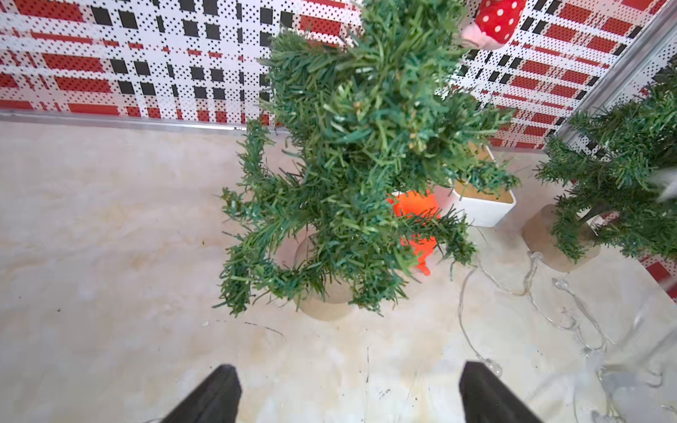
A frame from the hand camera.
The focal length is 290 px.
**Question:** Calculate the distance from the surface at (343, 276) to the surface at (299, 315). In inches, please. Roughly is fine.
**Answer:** 8 inches.

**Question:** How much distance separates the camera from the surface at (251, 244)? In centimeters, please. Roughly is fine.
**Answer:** 19 centimeters.

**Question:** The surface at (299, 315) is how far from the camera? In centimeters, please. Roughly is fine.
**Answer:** 36 centimeters.

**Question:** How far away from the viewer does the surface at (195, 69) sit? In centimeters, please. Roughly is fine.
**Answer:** 50 centimeters.

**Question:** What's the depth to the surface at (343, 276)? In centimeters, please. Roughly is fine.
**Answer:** 18 centimeters.

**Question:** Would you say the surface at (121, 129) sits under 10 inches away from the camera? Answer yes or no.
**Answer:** No.

